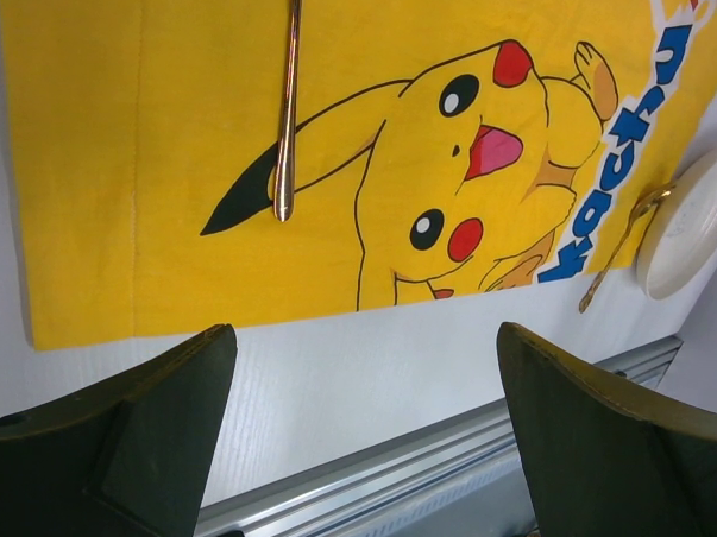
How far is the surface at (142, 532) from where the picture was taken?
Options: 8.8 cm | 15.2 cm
8.8 cm
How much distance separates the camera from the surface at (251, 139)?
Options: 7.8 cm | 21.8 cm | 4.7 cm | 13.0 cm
21.8 cm
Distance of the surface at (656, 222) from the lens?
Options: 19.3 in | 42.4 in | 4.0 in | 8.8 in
19.3 in
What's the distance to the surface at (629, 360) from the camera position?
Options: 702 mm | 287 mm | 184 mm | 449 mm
702 mm
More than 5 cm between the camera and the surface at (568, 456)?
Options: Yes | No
Yes
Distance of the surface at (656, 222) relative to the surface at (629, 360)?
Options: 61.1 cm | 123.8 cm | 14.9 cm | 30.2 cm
30.2 cm
